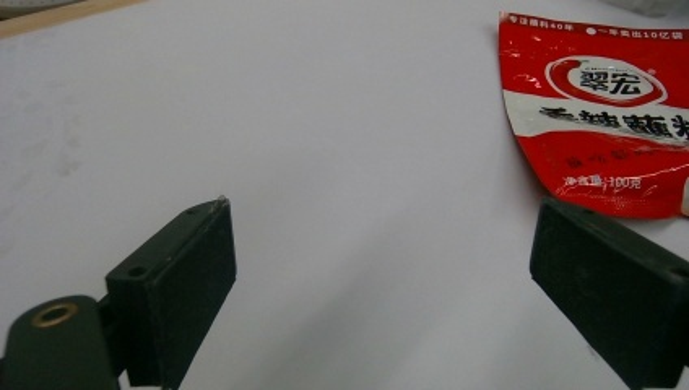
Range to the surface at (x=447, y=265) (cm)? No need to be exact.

Approx. 17 cm

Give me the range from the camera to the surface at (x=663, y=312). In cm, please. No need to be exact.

Approx. 6 cm

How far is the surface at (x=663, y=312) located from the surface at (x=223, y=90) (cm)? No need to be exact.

Approx. 26 cm

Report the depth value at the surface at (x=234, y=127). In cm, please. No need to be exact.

Approx. 23 cm

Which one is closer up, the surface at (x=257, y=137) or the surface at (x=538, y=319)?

The surface at (x=538, y=319)

